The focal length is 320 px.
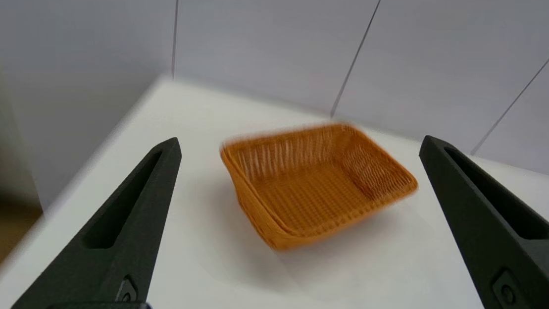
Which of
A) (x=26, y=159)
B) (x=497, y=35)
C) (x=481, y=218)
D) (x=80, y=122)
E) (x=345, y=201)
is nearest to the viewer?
(x=481, y=218)

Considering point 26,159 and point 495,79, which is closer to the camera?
point 495,79

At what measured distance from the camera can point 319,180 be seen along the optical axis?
0.572 meters

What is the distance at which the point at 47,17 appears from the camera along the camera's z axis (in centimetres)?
64.4

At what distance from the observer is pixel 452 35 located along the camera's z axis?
2.060ft

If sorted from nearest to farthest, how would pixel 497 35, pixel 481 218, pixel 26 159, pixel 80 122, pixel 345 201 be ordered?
1. pixel 481 218
2. pixel 345 201
3. pixel 497 35
4. pixel 80 122
5. pixel 26 159

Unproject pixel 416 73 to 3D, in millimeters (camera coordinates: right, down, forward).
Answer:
(308, -177, 687)

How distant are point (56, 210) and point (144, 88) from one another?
40.2 cm

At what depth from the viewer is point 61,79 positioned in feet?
2.400

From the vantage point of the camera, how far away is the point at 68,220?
386 millimetres

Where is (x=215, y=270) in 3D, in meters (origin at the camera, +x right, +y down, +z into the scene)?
(-0.073, 0.144, 0.393)

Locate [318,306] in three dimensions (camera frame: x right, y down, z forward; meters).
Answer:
(0.055, 0.190, 0.394)

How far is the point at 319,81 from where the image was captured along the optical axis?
70.9 centimetres

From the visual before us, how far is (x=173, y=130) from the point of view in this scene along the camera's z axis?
56.6cm

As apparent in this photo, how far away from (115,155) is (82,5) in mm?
343

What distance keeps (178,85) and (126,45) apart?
0.433ft

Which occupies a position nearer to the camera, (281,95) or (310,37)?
(310,37)

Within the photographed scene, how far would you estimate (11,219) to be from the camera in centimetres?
103.9

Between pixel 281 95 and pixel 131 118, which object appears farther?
pixel 281 95

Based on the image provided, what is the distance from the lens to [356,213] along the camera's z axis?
426 mm

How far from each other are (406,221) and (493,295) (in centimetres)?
52.4

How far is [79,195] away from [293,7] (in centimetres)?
47.8

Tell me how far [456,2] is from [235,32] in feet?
1.386
